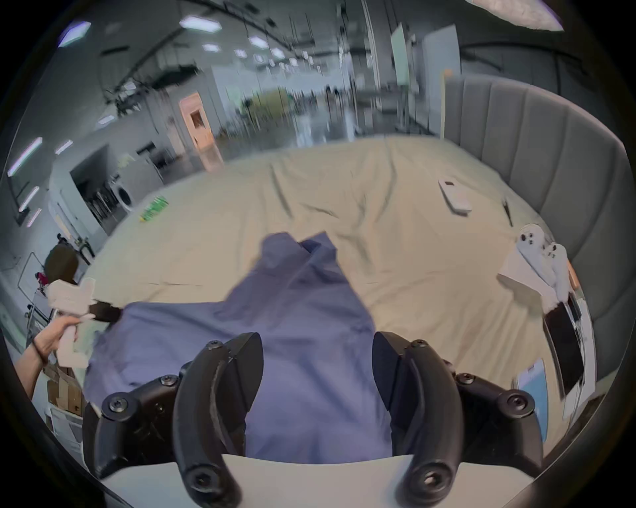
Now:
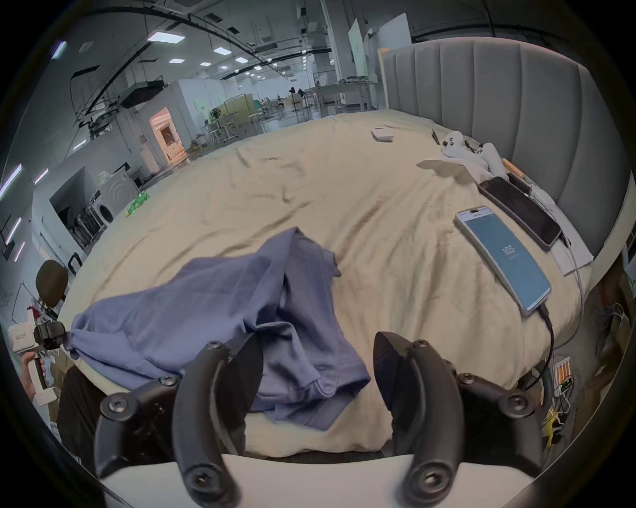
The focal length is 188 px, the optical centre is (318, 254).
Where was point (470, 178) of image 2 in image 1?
[540, 312]
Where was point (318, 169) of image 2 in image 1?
[391, 265]
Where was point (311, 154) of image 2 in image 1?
[376, 221]
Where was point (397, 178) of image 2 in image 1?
[479, 306]
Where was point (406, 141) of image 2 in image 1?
[481, 217]
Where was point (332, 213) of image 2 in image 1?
hidden
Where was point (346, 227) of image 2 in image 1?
hidden
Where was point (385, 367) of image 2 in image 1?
on the gripper
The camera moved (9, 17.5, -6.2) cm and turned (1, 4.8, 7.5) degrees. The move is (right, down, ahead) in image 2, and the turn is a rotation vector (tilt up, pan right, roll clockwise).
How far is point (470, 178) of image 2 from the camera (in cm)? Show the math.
In image 1: (540, 312)
Lens distortion: too large to triangulate
Depth by eye ~ 23.8 cm
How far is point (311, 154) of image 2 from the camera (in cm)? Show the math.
In image 1: (376, 221)
Lens distortion: too large to triangulate
Depth by eye ~ 41.8 cm
